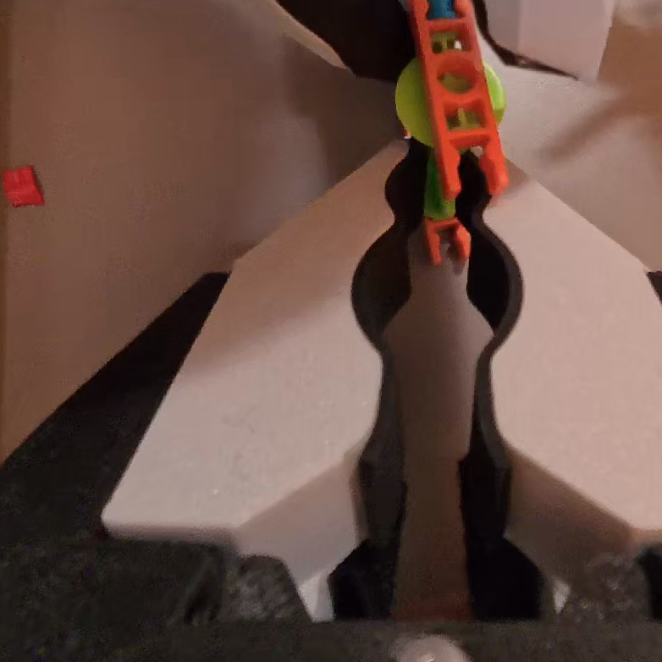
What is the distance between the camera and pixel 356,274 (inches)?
Maybe 3.7 inches.
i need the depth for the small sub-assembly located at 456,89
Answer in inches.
I'd say 4.1 inches.
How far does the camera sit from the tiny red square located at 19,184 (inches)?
Roughly 6.5 inches.
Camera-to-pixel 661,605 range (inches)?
Depth: 2.4 inches.
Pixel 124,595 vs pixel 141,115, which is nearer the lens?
Pixel 124,595 is nearer.
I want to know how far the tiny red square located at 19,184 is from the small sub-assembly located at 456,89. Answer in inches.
About 4.3 inches, straight-line.
